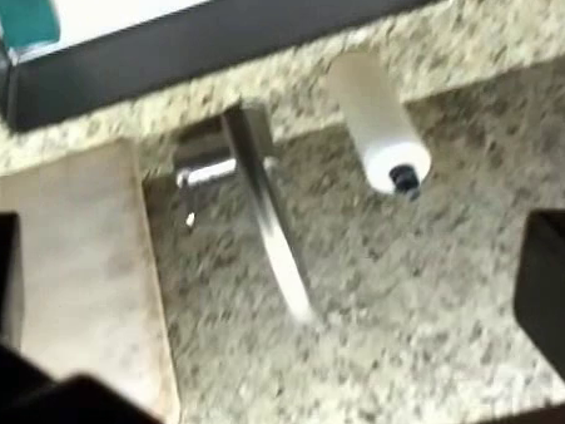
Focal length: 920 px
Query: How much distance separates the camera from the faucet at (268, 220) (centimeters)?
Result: 77.2
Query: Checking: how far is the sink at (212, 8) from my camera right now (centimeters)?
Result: 115.3
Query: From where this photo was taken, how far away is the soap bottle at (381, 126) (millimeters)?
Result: 1006
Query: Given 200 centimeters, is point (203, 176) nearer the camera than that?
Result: Yes.
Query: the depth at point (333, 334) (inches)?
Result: 37.1
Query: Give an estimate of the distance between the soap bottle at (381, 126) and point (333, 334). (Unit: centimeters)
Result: 22.8
